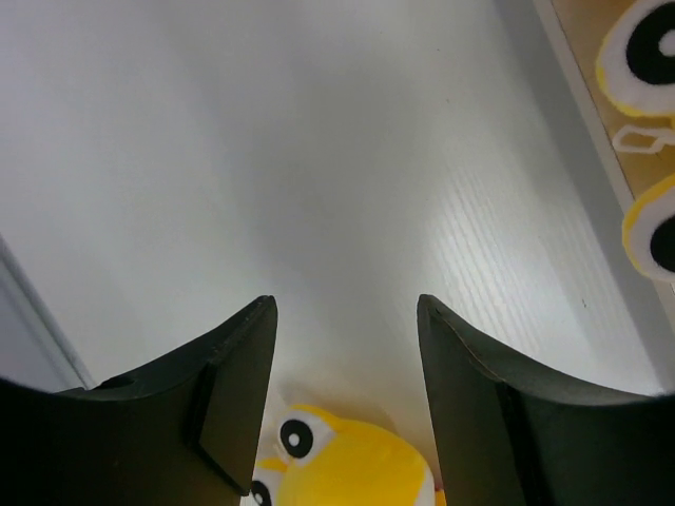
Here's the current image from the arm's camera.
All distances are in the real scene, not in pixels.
the spot at pixel (12, 191) / the spot at pixel (352, 235) distance: 254mm.
the spot at pixel (110, 72) to the spot at pixel (415, 345) dist: 272mm.
distance from camera to the spot at pixel (609, 78): 140mm.
the spot at pixel (212, 199) z distance from camera: 277mm.
camera range to the spot at pixel (415, 345): 278mm.
dist the spot at pixel (72, 96) to the spot at pixel (609, 78): 310mm.
the spot at pixel (352, 235) depth: 268mm.
